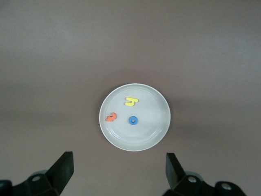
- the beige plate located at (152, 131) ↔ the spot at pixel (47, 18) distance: 42 cm
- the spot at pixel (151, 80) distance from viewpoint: 44 cm
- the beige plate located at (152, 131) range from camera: 47 cm
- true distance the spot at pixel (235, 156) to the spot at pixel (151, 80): 37 cm
